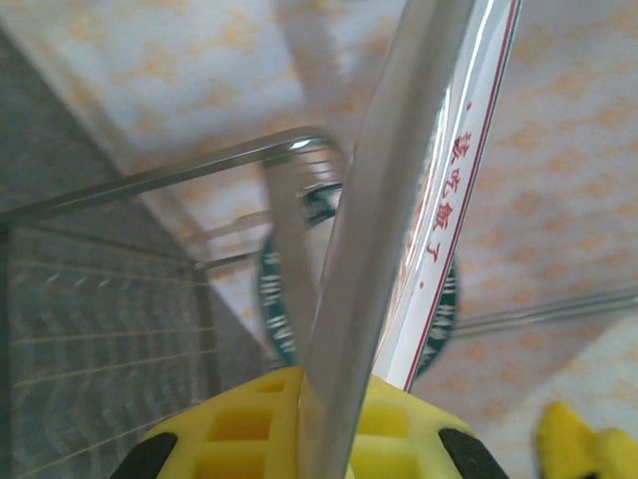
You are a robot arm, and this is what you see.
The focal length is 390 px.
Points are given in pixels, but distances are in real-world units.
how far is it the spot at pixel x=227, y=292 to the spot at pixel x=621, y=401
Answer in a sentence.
Measured point to point, the spot at pixel x=227, y=292 and the spot at pixel x=621, y=401 are 0.827 m apart.
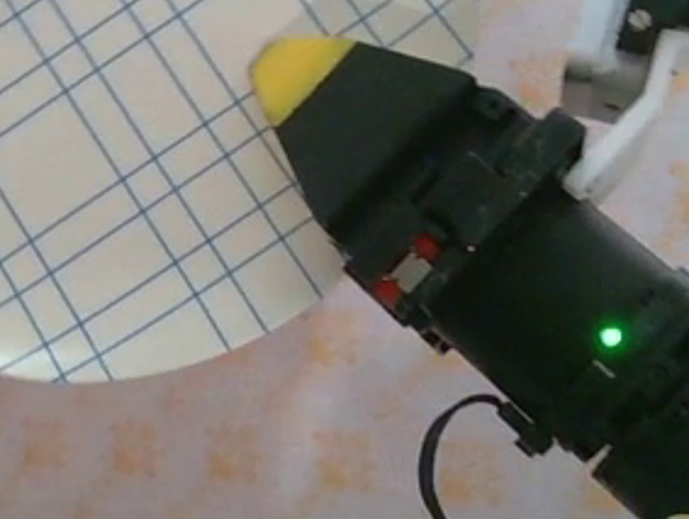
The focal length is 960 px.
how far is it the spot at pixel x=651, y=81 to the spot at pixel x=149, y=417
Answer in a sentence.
Measured point to point, the spot at pixel x=651, y=81 and the spot at pixel x=149, y=417 are 0.604 m apart.
